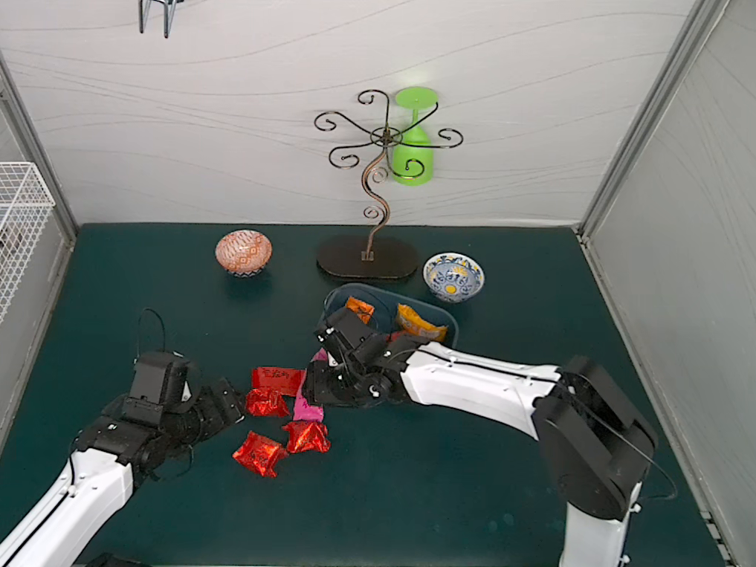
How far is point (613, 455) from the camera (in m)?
0.50
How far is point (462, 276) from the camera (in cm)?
113.2
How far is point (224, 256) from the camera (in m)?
1.16
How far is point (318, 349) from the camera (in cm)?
99.1
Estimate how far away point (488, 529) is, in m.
0.83
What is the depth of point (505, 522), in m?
0.84
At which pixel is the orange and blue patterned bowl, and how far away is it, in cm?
(243, 252), 117.7 cm
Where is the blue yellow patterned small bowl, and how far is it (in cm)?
(458, 277), 113.5 cm
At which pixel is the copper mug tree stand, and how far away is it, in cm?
(366, 257), 117.1 cm
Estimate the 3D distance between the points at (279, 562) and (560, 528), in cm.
43.1
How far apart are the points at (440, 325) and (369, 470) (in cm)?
29.2
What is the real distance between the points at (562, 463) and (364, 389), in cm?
25.5
